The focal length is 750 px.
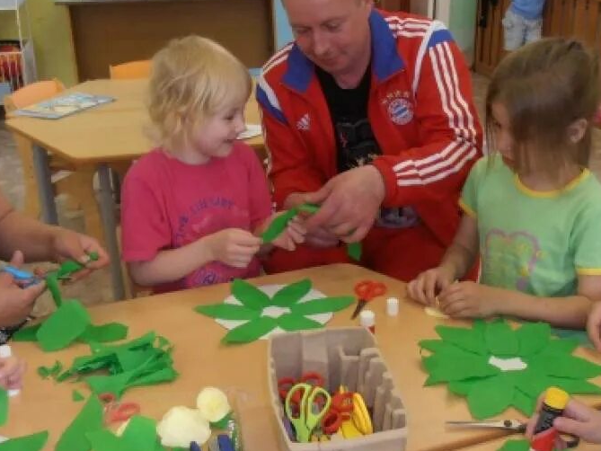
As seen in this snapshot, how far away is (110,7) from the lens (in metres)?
4.56

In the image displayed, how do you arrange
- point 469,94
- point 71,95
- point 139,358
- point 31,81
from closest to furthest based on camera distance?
point 139,358, point 469,94, point 71,95, point 31,81

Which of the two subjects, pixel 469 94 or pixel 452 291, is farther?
pixel 469 94

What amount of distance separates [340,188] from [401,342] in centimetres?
43

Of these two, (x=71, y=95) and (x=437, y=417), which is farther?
(x=71, y=95)

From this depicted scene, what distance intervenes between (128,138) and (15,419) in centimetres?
142

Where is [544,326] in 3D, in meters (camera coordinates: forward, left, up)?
(1.21, -0.40, -0.16)

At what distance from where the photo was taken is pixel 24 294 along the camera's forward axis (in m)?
1.36

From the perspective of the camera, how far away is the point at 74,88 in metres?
3.05

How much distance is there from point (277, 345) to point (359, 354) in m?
0.11

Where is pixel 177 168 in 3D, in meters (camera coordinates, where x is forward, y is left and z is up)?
(1.58, 0.26, 0.12)

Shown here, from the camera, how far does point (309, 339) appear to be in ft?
3.18

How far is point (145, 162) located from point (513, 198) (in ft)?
2.46

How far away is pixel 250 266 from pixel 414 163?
421 millimetres

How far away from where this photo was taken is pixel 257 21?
15.8ft

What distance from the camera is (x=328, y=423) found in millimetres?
887

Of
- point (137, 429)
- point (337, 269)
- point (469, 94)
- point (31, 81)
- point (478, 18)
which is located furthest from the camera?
point (478, 18)

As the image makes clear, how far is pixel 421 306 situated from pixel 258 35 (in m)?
3.83

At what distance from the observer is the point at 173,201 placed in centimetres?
157

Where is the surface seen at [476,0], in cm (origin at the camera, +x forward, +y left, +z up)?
(609, -145, 185)

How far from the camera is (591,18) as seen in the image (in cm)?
480

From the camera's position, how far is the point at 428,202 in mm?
1795
